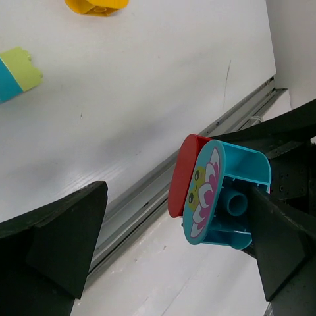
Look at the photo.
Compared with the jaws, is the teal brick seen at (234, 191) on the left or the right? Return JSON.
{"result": "right"}
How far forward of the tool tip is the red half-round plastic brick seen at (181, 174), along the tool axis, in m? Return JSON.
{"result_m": 0.034}
